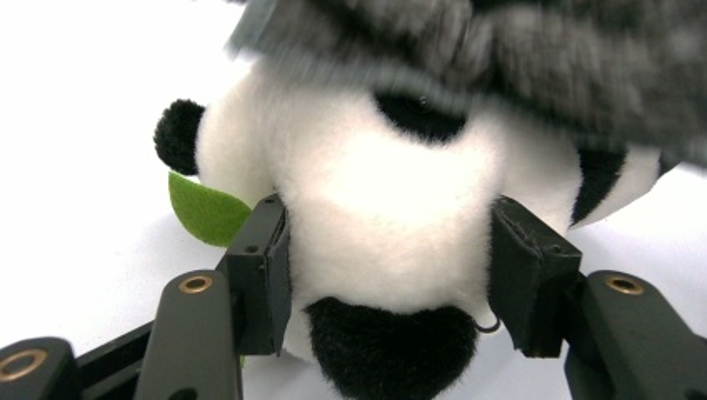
For the green felt leaf seen at (204,209) versus the spot at (340,144), closer to the camera is the spot at (340,144).
For the spot at (162,127) versus the spot at (257,45), closer to the camera is the spot at (257,45).
For the spot at (122,275) versus the spot at (477,192), closer to the camera is the spot at (477,192).
For the spot at (466,194) versus the spot at (84,244), closer to the camera is the spot at (466,194).
The green felt leaf seen at (204,209) and the spot at (340,144) are 47 mm apart.
